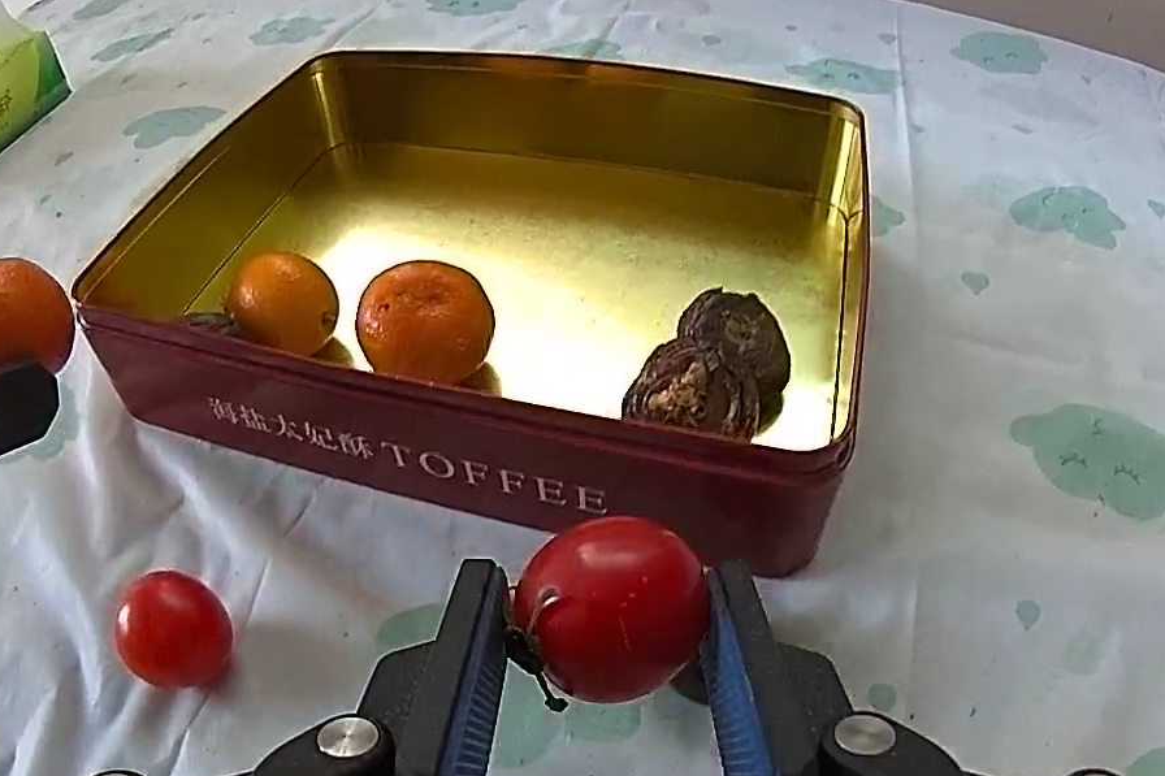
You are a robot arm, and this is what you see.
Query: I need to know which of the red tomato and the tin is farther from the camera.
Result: My answer is the tin.
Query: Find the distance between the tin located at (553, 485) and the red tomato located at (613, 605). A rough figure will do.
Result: Close to 4 in.
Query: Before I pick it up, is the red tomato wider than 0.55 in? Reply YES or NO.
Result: YES
